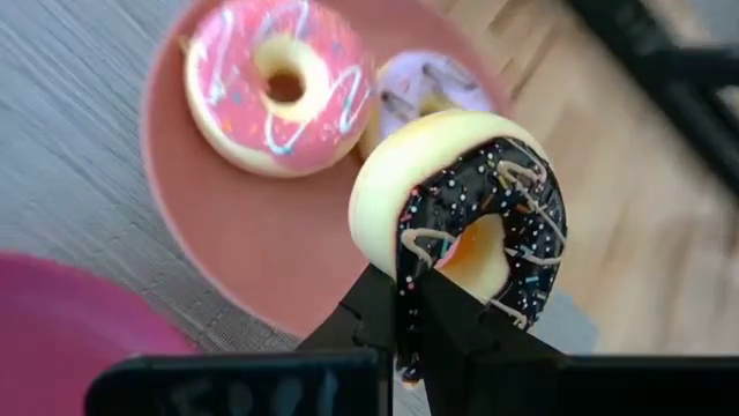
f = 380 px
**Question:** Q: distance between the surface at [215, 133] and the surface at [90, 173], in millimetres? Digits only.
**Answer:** 58

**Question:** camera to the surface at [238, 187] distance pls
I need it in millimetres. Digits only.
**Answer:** 164

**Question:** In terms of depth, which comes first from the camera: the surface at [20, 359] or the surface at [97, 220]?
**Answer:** surface at [20, 359]

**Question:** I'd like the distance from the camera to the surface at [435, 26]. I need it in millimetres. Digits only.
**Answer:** 221

